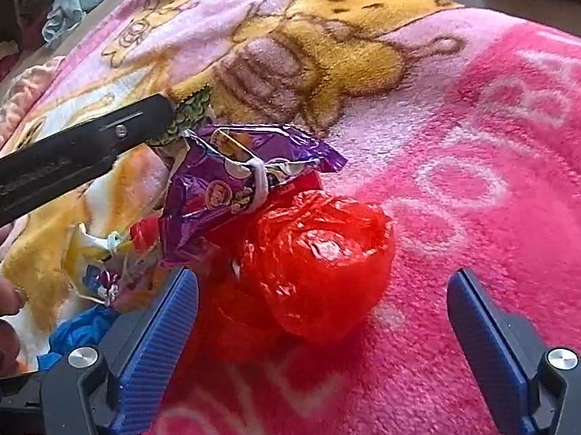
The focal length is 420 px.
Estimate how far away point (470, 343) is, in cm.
9.7
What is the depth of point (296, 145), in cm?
18.3
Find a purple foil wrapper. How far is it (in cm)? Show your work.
Position in the image: (210, 185)
Opposite edges: (200, 127), (251, 206)
Apparent size = sqrt((251 - 200)**2 + (206 - 127)**2) = 94 px
Actual size ~ 3.8 cm
Depth = focal length * actual size / apparent size = 420 * 3.8 / 94 = 17.0 cm
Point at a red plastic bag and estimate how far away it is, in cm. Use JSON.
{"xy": [316, 256], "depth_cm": 13.7}
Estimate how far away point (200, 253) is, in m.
0.170
